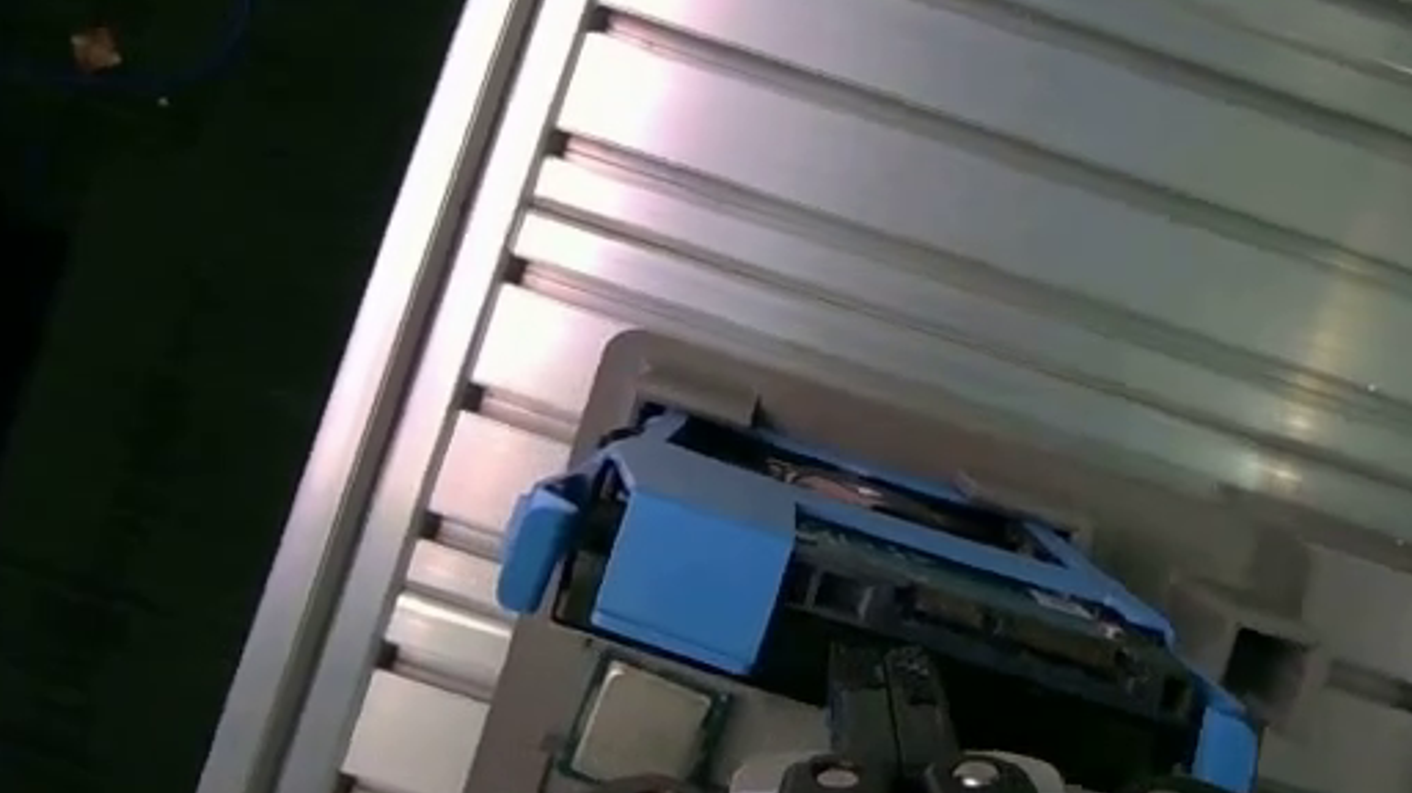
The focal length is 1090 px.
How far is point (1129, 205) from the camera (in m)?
0.33
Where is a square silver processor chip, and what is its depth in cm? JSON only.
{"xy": [642, 722], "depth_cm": 29.7}
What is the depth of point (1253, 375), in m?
0.33
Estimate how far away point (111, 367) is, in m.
1.10
